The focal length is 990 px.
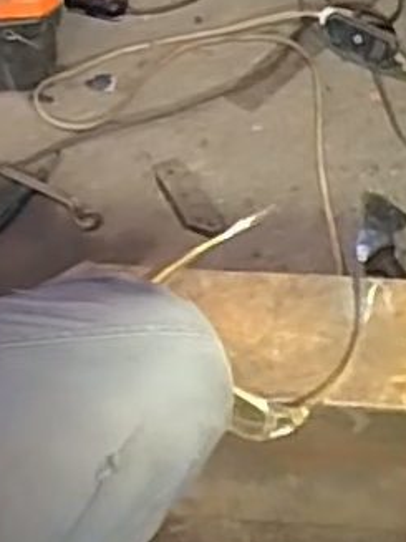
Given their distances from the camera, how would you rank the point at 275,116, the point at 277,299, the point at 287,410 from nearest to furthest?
the point at 287,410
the point at 277,299
the point at 275,116

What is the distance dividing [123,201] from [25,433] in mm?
674

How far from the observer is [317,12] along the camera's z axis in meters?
1.435

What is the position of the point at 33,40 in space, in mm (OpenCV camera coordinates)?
(-217, -296, 1236)

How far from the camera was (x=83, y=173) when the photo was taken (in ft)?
4.178

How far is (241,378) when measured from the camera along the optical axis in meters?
0.817

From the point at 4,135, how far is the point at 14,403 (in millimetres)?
768

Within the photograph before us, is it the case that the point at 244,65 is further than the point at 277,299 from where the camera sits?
Yes

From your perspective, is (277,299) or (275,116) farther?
(275,116)

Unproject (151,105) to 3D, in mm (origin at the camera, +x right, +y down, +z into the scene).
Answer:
(-70, -228, 1341)

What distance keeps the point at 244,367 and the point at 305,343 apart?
0.058 metres

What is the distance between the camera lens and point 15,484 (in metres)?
0.605

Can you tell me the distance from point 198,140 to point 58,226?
0.228 m

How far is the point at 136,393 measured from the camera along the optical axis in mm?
631

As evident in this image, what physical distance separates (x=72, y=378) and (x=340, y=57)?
909 millimetres

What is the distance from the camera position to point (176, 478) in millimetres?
661

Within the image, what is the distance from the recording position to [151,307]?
0.663m

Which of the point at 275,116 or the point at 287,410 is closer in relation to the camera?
the point at 287,410

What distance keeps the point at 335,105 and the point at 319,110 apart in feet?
0.082

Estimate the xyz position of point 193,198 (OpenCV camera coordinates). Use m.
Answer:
(-0.012, -0.090, 1.215)

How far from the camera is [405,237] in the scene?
1226 mm

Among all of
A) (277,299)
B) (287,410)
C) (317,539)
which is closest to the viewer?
(287,410)

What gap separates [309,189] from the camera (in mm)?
1270
